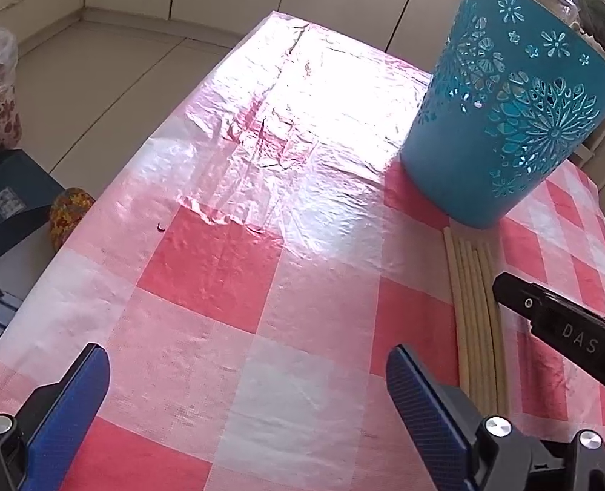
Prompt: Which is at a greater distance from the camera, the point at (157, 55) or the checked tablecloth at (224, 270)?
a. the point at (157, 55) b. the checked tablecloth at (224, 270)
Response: a.

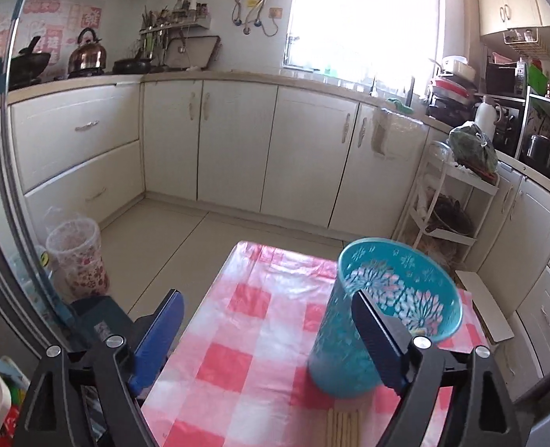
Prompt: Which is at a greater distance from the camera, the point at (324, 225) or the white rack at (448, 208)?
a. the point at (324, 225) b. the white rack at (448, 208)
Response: a.

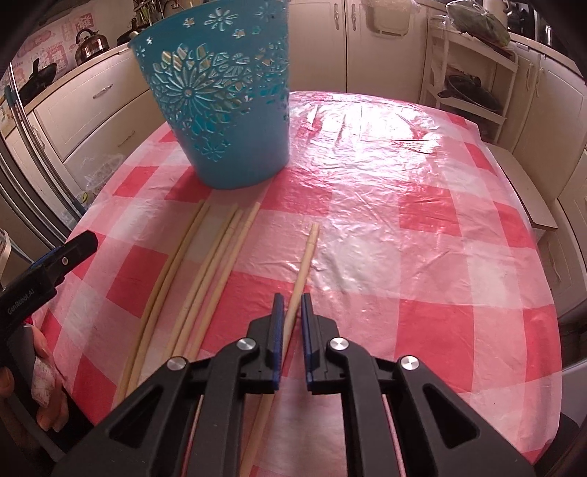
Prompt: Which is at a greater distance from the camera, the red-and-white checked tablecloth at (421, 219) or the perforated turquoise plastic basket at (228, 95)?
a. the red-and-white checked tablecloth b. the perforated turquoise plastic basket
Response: a.

